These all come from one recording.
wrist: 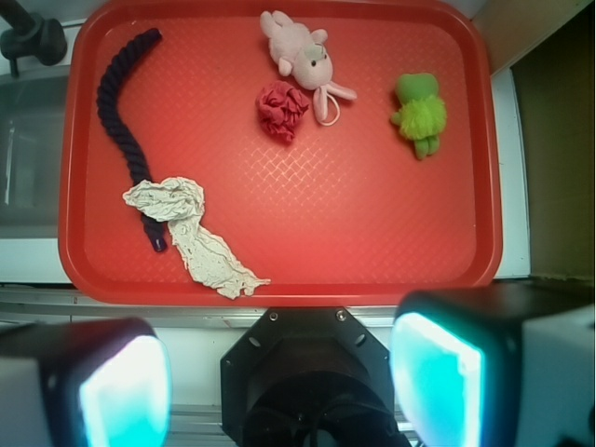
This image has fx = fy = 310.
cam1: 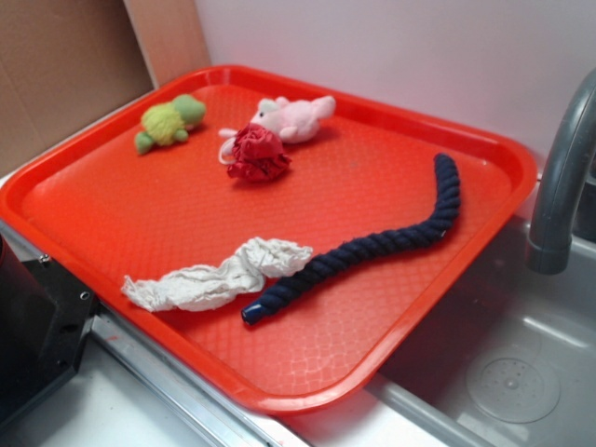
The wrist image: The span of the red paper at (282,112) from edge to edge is 43 mm.
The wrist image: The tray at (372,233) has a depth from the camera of 288 mm.
